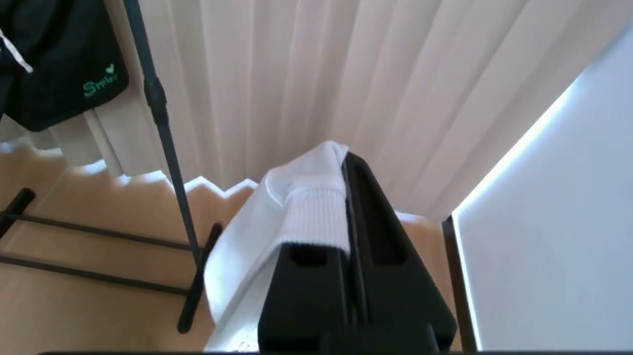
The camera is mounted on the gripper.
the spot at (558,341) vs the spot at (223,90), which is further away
The spot at (223,90)

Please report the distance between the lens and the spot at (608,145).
~72.6 cm

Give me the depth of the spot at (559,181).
~84.4 cm

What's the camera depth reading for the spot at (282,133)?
~116.9 cm

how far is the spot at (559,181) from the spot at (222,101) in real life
~96.2 cm

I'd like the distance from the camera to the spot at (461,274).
~119.8 cm

